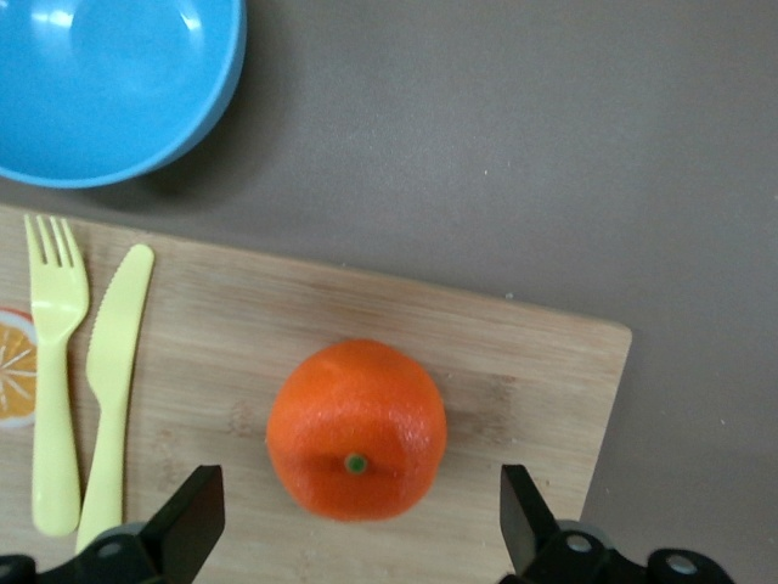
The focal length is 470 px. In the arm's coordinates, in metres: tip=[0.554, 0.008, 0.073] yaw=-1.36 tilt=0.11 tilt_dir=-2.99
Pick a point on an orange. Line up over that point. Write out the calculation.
Orange: at (355, 430)
Spot straight below the gripper: (365, 460)
Error right in the picture: about -0.003 m
Error up in the picture: about 0.011 m
Picture right, in the arm's axes = (cos(yaw), sin(yaw)) = (cos(-1.36), sin(-1.36)) = (0.209, -0.978)
Picture up, in the arm's axes = (-sin(yaw), cos(yaw)) = (0.978, 0.209)
Move = error right * picture right + error up * picture up = -0.003 * (0.209, -0.978) + 0.011 * (0.978, 0.209) = (0.010, 0.005) m
New position = tip + move = (0.554, 0.008) + (0.010, 0.005) = (0.564, 0.013) m
Distance to move = sqrt(0.010^2 + 0.005^2) = 0.011 m
Lined up before the move (within 0.02 m)? 0.011 < 0.02, so yes
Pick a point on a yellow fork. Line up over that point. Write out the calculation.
Yellow fork: at (55, 389)
Spot straight below the gripper: (365, 460)
Error right in the picture: about -0.150 m
Error up in the picture: about 0.008 m
Picture right, in the arm's axes = (cos(yaw), sin(yaw)) = (cos(-1.36), sin(-1.36)) = (0.209, -0.978)
Picture up, in the arm's axes = (-sin(yaw), cos(yaw)) = (0.978, 0.209)
Move = error right * picture right + error up * picture up = -0.150 * (0.209, -0.978) + 0.008 * (0.978, 0.209) = (-0.024, 0.148) m
New position = tip + move = (0.554, 0.008) + (-0.024, 0.148) = (0.530, 0.156) m
Distance to move = sqrt((-0.024)^2 + 0.148^2) = 0.150 m
Lined up before the move (within 0.02 m)? 0.150 >= 0.02, so no
